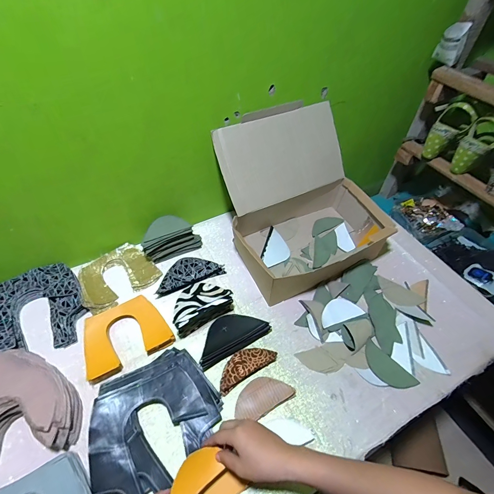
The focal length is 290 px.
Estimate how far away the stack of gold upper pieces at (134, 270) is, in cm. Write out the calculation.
Endpoints: (83, 304), (154, 264)
True span ≈ 18.5 cm
Span in pixels = √((154 - 83)² + (304 - 264)²) = 81 px
Distance from the camera = focal length × true span / span in pixels = 290 × 18.5 / 81 = 66.2 cm
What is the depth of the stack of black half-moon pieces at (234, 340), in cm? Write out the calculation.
Endpoints: (200, 363), (269, 323)
True span ≈ 15.9 cm
Span in pixels = √((269 - 200)² + (363 - 323)²) = 80 px
Distance from the camera = focal length × true span / span in pixels = 290 × 15.9 / 80 = 57.6 cm
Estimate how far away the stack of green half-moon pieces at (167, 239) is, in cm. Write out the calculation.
Endpoints: (144, 254), (200, 235)
True span ≈ 14.0 cm
Span in pixels = √((200 - 144)² + (254 - 235)²) = 59 px
Distance from the camera = focal length × true span / span in pixels = 290 × 14.0 / 59 = 68.8 cm
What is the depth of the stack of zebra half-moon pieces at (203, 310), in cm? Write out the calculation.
Endpoints: (173, 323), (231, 290)
True span ≈ 13.4 cm
Span in pixels = √((231 - 173)² + (323 - 290)²) = 67 px
Distance from the camera = focal length × true span / span in pixels = 290 × 13.4 / 67 = 58.0 cm
